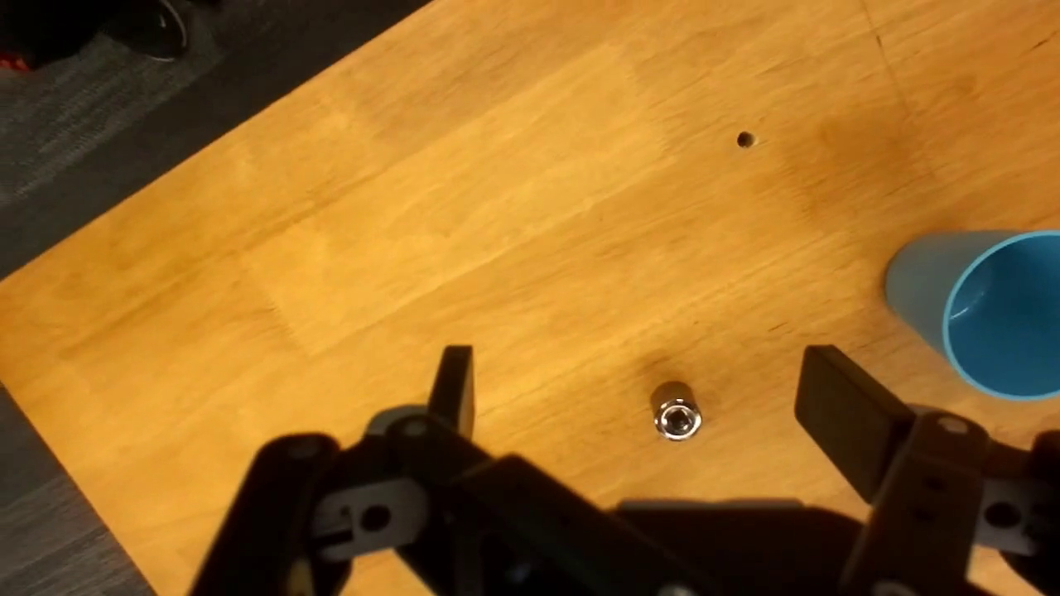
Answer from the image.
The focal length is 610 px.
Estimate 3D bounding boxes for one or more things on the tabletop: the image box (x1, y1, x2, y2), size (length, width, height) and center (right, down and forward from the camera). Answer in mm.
silver metal socket: [651, 382, 702, 441]; [27, 26, 28]; [87, 66, 365] mm

